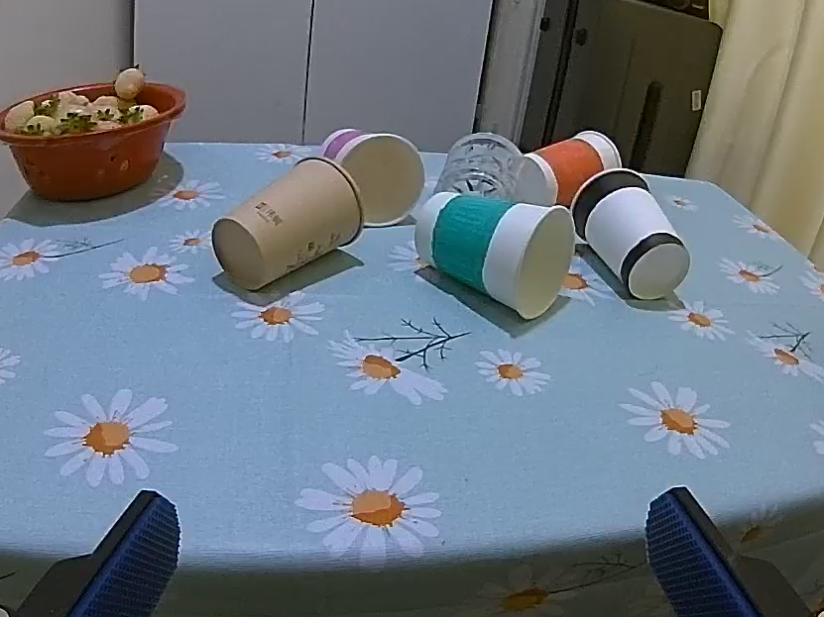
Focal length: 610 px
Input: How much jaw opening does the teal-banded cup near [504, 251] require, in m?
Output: Around 0.062 metres.
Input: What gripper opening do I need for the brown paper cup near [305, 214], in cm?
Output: Around 5.7 centimetres.
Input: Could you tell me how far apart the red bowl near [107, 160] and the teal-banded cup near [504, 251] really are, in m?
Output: Around 0.329 metres.
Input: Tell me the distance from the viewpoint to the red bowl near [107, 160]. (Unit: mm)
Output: Around 445 millimetres.
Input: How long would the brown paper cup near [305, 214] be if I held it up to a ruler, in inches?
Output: Around 4.0 inches.
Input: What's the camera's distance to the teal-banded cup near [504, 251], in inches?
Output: Around 14.6 inches.
